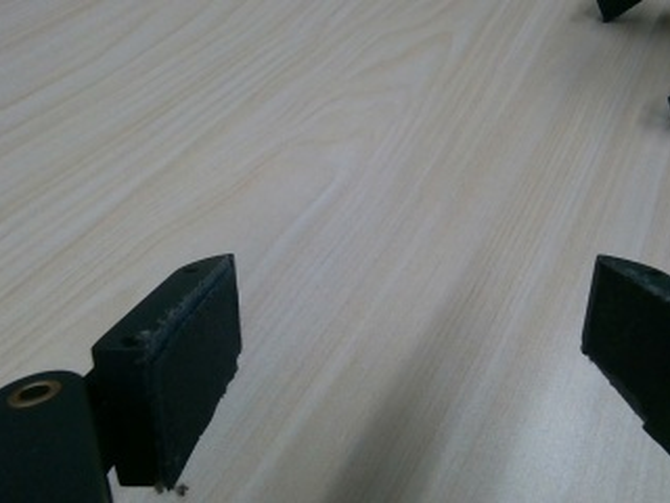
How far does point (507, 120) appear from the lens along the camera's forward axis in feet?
0.712

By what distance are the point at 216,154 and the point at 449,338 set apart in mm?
122

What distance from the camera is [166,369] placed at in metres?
0.069

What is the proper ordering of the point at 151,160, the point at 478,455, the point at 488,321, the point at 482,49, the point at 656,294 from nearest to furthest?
the point at 656,294
the point at 478,455
the point at 488,321
the point at 151,160
the point at 482,49

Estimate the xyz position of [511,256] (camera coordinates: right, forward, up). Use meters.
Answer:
(0.070, 0.174, -0.002)

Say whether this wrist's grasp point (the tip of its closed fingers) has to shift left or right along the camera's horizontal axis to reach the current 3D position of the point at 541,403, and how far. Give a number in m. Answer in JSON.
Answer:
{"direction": "right", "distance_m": 0.049}

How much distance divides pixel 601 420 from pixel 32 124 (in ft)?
0.821

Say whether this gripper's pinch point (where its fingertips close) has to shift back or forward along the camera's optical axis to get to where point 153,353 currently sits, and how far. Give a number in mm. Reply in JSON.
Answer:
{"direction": "back", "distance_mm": 46}

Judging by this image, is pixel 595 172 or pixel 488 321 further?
pixel 595 172

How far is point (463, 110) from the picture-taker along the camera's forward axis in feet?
0.721

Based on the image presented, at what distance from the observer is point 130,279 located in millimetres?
165

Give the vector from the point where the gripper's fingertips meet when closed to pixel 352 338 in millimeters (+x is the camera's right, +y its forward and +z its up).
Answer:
(-13, 43, -22)

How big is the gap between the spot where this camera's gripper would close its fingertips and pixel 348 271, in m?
0.058

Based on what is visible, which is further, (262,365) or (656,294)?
(262,365)

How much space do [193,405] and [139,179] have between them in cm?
13.6

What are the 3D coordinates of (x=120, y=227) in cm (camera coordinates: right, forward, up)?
(-8.0, 17.7, 0.9)

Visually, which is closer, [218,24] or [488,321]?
[488,321]

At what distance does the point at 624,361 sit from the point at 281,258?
0.118m

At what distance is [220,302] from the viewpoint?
8.7 centimetres

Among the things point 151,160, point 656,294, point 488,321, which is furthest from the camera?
point 151,160

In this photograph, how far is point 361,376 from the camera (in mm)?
148

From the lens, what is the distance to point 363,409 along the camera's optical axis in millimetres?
143

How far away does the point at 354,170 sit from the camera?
19.5 centimetres

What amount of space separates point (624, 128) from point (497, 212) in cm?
9.6

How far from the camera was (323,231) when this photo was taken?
0.178 m

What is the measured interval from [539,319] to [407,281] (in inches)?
1.97

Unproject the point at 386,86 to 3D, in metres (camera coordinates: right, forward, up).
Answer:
(0.026, 0.226, 0.082)
